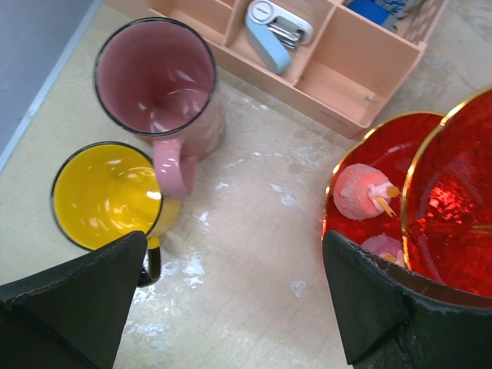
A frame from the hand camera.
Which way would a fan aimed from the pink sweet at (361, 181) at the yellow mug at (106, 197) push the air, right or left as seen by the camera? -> left
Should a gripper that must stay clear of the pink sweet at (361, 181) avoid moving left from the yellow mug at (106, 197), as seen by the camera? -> no
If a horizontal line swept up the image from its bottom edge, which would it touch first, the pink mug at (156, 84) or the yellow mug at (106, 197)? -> the yellow mug
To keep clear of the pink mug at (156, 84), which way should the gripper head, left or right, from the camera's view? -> right
